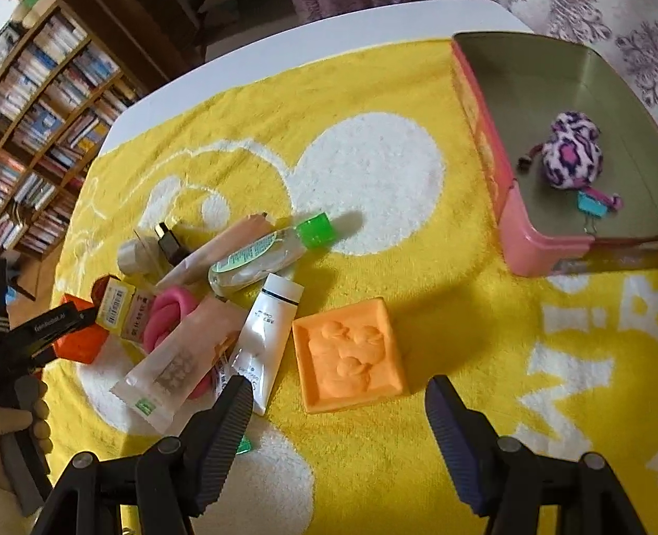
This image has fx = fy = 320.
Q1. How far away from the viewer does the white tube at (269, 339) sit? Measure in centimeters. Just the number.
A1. 20.8

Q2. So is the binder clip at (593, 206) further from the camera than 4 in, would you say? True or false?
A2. true

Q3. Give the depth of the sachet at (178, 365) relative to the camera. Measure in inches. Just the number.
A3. 7.5

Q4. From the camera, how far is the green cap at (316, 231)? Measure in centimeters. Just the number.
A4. 22.0

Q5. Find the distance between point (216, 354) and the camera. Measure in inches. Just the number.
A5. 8.1

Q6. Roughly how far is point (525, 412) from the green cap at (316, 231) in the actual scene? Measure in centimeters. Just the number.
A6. 18.0

